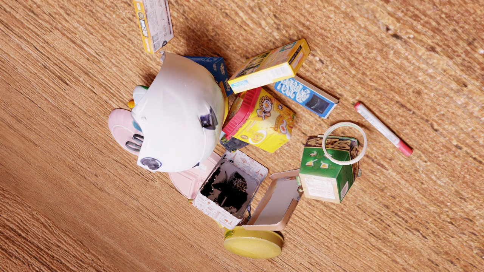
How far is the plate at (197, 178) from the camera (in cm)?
104.0
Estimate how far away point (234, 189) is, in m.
0.796
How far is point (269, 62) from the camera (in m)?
0.624
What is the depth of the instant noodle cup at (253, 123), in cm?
73.5
